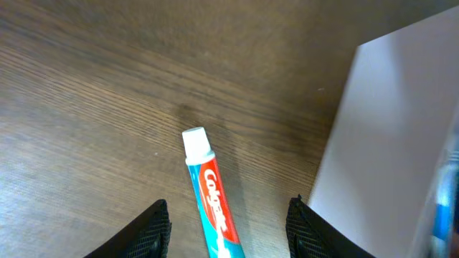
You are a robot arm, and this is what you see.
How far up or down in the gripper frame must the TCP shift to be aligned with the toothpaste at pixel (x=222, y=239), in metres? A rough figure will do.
down 0.07

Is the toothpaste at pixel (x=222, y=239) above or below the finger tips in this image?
below

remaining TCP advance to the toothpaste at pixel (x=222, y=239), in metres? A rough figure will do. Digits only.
0.04

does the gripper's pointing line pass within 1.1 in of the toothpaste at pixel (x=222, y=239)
no

